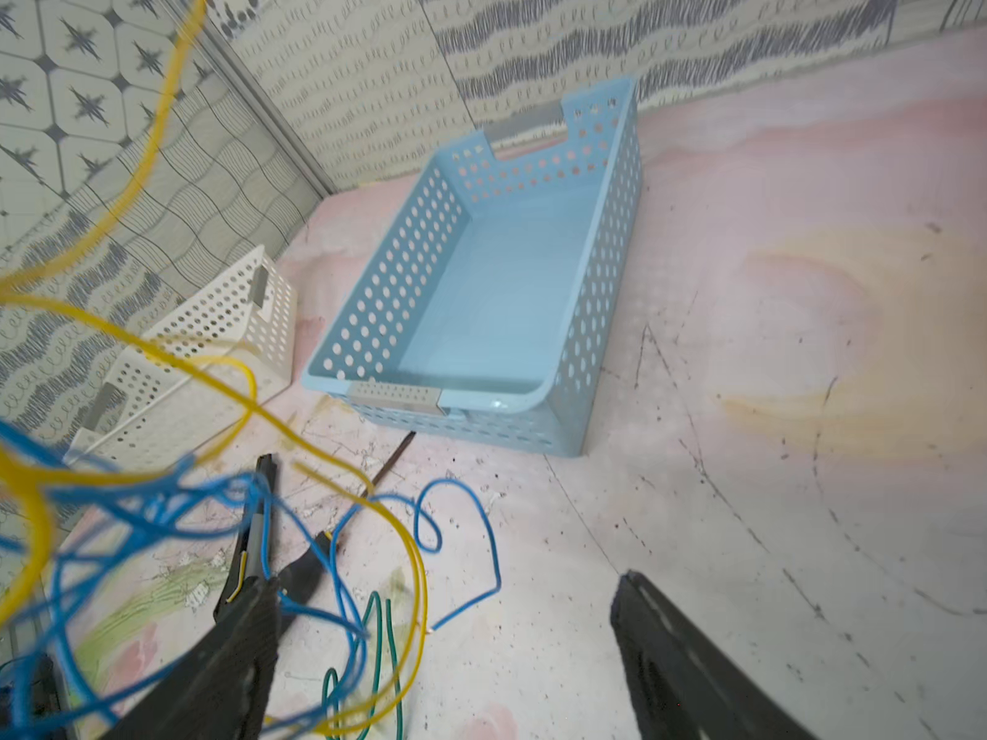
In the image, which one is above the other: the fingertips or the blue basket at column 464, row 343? the blue basket at column 464, row 343
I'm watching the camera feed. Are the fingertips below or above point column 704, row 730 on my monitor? above
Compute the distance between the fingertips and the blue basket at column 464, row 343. 286 millimeters
